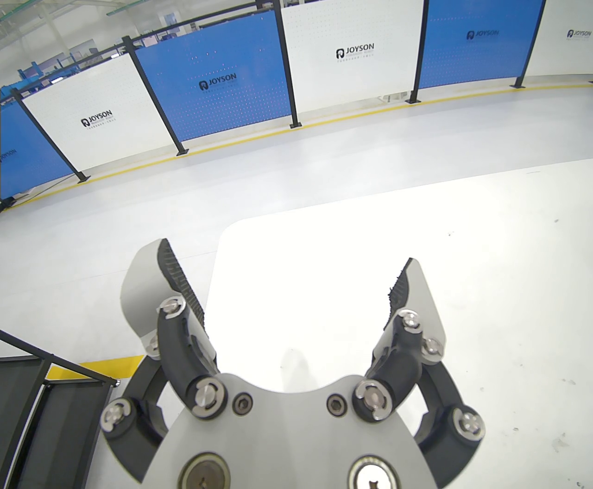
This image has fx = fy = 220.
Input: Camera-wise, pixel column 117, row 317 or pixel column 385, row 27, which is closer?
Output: pixel column 117, row 317
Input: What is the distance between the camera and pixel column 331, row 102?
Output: 2.49m
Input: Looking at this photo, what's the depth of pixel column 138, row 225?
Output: 1.81m
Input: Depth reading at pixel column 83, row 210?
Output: 2.19m
